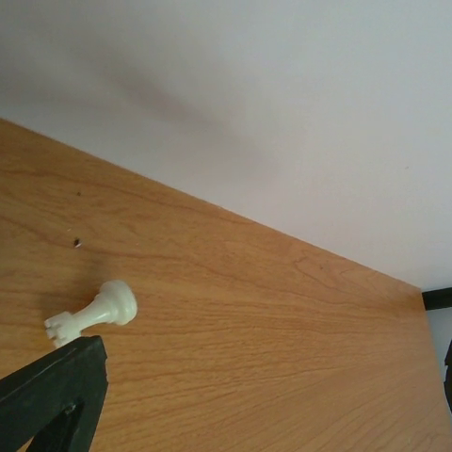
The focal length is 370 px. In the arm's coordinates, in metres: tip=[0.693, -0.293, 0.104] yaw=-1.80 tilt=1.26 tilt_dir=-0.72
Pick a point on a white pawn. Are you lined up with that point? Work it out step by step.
White pawn: pixel (114, 303)
Spot straight below the gripper: (92, 386)
Error right in the picture ≈ -0.007 m, after correcting for the viewing angle (in raw pixels, the point is right of the landing spot)
Error up in the picture ≈ 0.027 m
Picture right, in the arm's axes = (cos(yaw), sin(yaw)) = (cos(-1.80), sin(-1.80)) = (-0.227, -0.974)
Picture up, in the arm's axes = (-sin(yaw), cos(yaw)) = (0.974, -0.227)
Move = error right · picture right + error up · picture up = -0.007 · (-0.227, -0.974) + 0.027 · (0.974, -0.227) = (0.028, 0.001) m
Goal = tip + move = (0.693, -0.293) + (0.028, 0.001) = (0.721, -0.292) m
Distance to move = √(0.028² + 0.001²) = 0.028 m
Lined up (within 0.02 m)? 0.028 ≥ 0.02, so no
